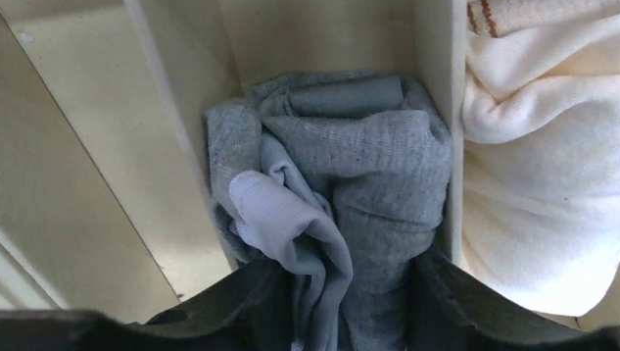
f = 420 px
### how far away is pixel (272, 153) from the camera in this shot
10.0 cm.

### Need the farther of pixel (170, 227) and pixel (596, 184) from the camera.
Pixel (170, 227).

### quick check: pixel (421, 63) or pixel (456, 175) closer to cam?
Pixel (456, 175).

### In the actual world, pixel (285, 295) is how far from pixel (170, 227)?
8.7 cm.

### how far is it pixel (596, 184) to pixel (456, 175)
2.9 cm.

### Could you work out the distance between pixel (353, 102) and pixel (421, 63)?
2.6 cm.

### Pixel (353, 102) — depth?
10.7 cm.

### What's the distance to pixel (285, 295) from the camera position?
10.0 cm.

